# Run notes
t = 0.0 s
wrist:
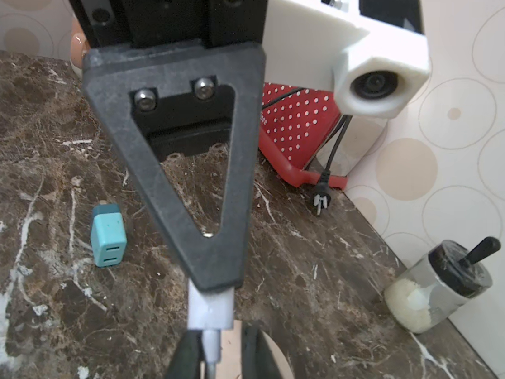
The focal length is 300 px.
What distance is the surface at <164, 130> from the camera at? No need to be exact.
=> Approximately 12 cm
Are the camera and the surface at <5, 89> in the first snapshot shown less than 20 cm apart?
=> No
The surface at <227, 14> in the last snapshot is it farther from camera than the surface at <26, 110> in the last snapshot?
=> No
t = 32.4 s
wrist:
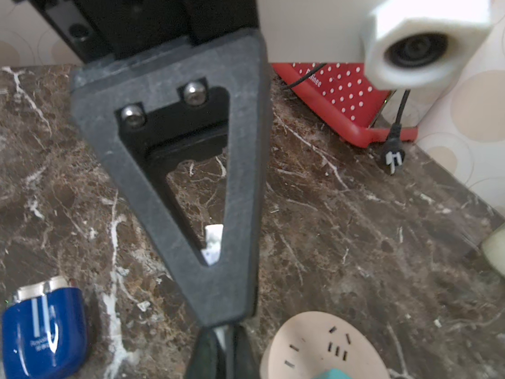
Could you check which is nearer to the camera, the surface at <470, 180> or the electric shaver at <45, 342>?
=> The electric shaver at <45, 342>
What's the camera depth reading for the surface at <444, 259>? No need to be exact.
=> Approximately 41 cm
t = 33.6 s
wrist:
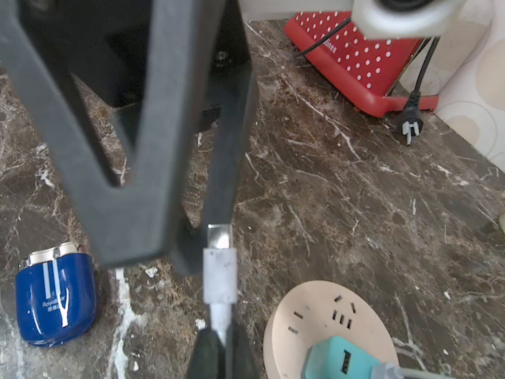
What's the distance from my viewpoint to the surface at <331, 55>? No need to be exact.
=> Approximately 52 cm
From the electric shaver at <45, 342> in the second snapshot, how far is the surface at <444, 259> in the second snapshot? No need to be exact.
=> Approximately 43 cm
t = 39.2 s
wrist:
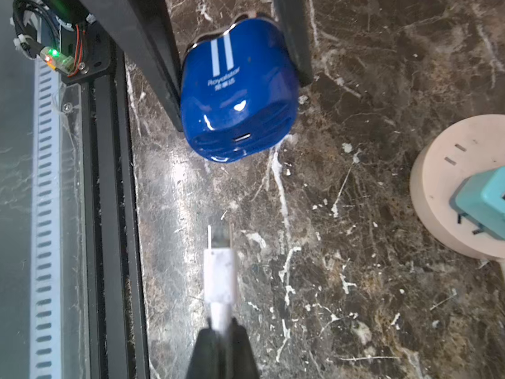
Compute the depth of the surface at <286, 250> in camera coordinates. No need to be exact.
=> Approximately 28 cm
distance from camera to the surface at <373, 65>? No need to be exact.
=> Approximately 30 cm
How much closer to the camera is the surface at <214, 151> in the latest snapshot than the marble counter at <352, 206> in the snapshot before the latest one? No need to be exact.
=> 25 cm
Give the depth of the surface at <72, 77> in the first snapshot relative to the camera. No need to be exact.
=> Approximately 49 cm
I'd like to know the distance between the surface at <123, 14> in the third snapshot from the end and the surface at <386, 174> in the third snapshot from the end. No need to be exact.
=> Approximately 48 cm
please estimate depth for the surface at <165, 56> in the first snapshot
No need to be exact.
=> Approximately 10 cm
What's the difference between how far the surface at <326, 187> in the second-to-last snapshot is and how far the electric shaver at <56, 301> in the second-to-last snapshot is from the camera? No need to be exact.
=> Approximately 18 cm
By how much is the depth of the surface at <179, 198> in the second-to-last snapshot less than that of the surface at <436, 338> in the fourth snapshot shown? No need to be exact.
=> 19 cm
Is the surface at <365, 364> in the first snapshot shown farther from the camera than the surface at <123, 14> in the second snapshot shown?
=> Yes
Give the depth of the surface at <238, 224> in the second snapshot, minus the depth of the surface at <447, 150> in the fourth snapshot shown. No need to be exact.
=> -16 cm
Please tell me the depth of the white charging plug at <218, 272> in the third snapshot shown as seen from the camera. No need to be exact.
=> Approximately 9 cm
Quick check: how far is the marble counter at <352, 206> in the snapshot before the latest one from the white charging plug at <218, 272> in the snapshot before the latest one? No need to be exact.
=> Approximately 32 cm
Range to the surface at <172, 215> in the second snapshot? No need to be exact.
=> Approximately 9 cm
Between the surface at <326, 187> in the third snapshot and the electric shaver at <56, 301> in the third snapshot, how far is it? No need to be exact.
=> Approximately 31 cm
